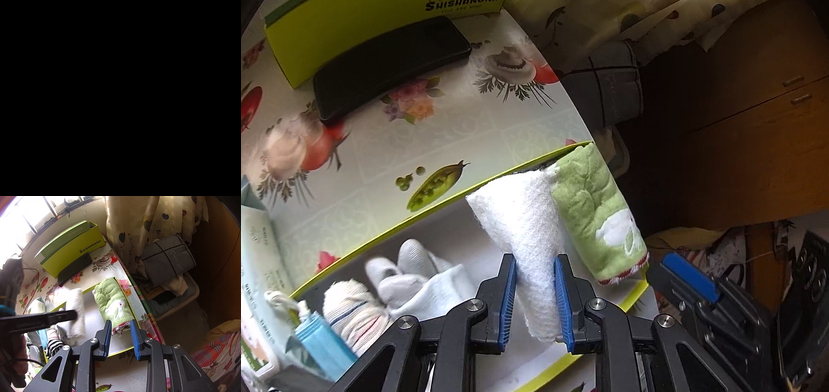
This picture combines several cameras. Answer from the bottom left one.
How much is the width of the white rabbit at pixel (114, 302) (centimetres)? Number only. 3.3
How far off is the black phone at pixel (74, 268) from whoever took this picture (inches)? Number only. 12.0
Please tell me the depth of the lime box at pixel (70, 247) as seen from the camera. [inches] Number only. 10.8
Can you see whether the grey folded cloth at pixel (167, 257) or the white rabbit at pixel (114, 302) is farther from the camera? grey folded cloth
